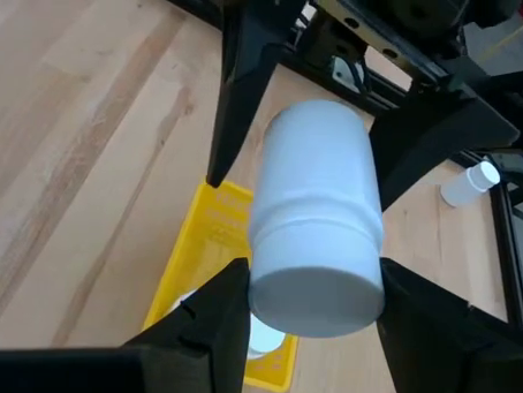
Verify: width of the bottle at pixel [316, 293] > 5.8 cm?
Answer:
no
Depth to the yellow basket, please. Use a full sentence.
Answer:
The yellow basket appears at a camera distance of 35.7 cm.
What's the straight distance from the bottle at pixel [316, 293] over to the yellow basket at pixel [211, 241]? Use a full sentence.
Answer:
The real-world distance between the bottle at pixel [316, 293] and the yellow basket at pixel [211, 241] is approximately 27.7 cm.
